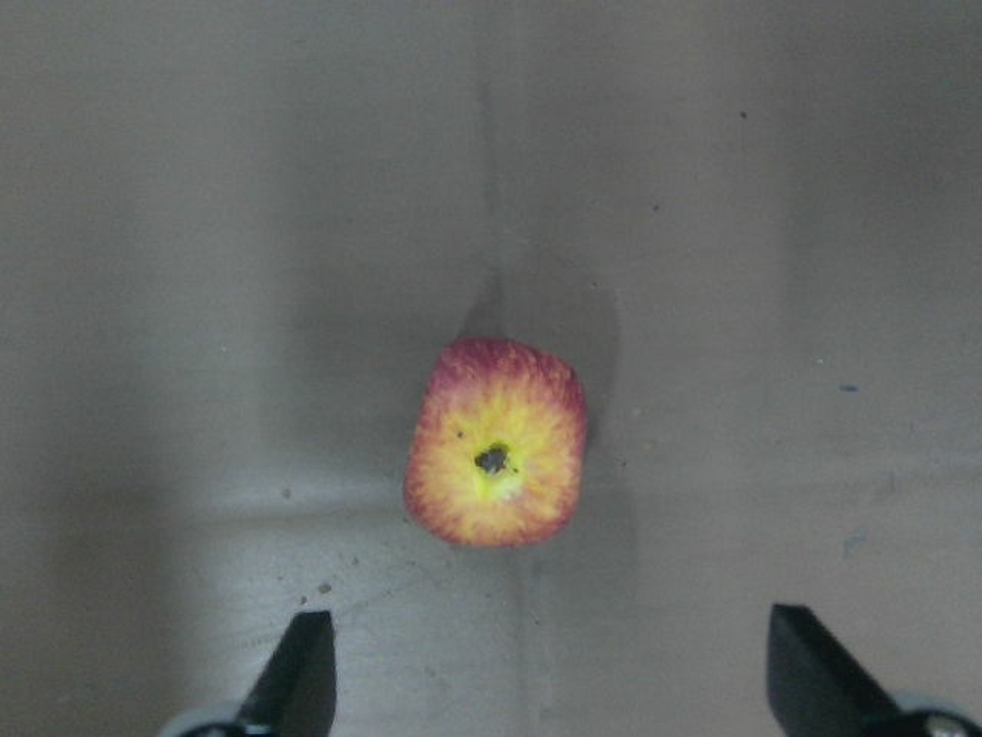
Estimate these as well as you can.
Query: If the gripper moves 3 centimetres in the direction it points, is it still short of the apple at <496, 456>, or not?
Result: yes
Query: Find the gripper-frame vertical offset from the pointing axis to the apple at <496, 456>. No need to be exact. Answer in a sentence.
Result: Go 3 centimetres up.
Query: need to line the fingers up with the apple at <496, 456>, which way, left or right? Tell me briefly.
Result: Left.
